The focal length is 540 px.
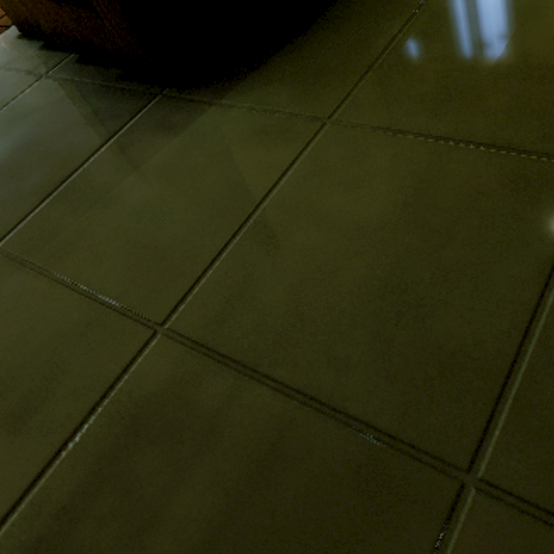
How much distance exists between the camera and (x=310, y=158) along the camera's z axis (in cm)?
99

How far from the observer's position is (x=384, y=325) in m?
0.73

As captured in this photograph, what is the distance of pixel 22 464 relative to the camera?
0.81m

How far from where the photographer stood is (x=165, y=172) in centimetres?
113

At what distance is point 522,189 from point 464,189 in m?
0.09

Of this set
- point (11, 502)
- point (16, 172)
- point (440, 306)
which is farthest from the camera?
point (16, 172)

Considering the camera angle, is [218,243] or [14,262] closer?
[218,243]

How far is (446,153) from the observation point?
87 cm

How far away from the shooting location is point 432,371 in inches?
26.0

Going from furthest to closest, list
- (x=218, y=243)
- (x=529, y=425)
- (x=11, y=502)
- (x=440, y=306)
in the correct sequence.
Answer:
1. (x=218, y=243)
2. (x=11, y=502)
3. (x=440, y=306)
4. (x=529, y=425)

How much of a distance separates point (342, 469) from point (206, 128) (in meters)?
0.79

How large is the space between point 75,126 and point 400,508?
1.17m

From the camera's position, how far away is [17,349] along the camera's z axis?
0.96 meters

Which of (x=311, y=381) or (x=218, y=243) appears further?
(x=218, y=243)

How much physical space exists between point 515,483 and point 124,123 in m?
1.12

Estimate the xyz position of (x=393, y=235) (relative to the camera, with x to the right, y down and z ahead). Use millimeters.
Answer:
(181, -65, 812)

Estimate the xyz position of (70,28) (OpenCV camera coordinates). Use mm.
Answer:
(-549, -681, 1524)

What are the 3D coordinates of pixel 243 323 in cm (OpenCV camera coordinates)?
(-4, 7, 82)

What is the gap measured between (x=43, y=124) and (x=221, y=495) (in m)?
1.12

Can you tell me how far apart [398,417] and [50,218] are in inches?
33.1

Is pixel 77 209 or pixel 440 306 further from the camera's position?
pixel 77 209

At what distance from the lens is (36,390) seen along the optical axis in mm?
890

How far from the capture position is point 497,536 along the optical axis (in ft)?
1.76
